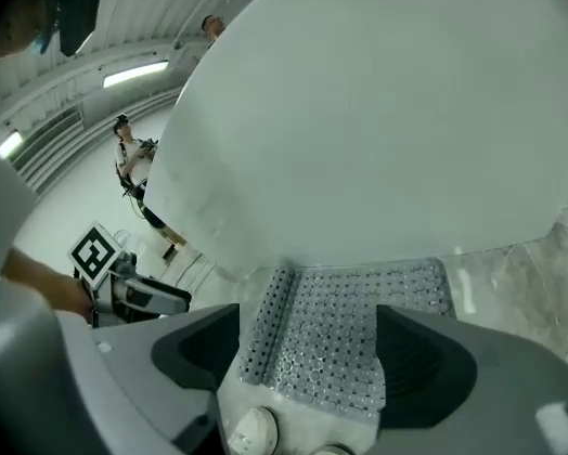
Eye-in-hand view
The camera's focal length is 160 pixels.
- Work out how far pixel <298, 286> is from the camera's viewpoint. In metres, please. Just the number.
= 0.51
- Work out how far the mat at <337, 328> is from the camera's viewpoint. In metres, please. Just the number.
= 0.33
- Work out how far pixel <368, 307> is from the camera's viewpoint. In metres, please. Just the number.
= 0.32
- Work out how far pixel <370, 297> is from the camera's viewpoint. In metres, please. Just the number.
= 0.33
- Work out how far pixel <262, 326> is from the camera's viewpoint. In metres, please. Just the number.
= 0.43
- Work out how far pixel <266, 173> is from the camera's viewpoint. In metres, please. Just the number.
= 0.31
